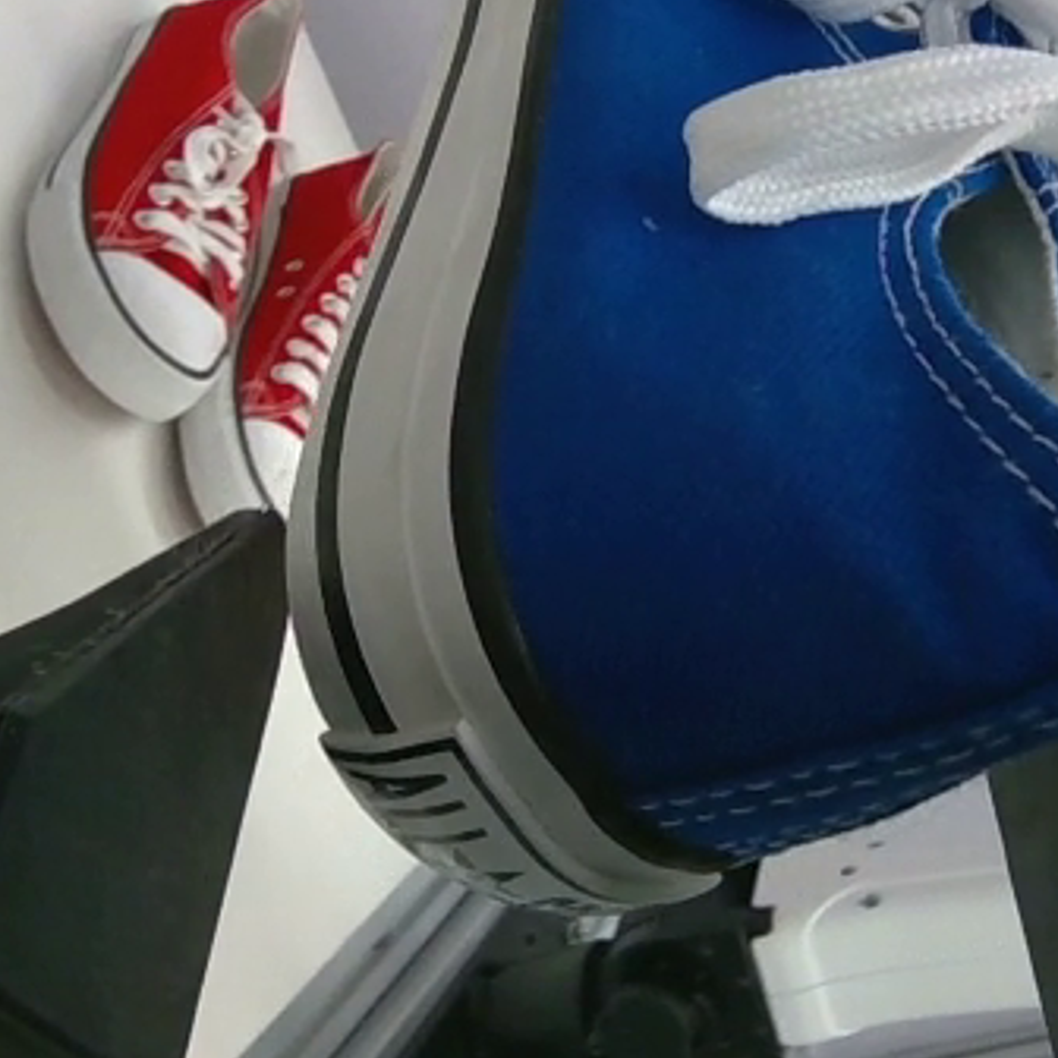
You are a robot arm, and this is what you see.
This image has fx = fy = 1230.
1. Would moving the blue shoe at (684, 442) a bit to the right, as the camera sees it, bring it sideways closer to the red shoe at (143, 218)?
No.
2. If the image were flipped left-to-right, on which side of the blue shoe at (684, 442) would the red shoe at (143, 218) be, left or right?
Right.
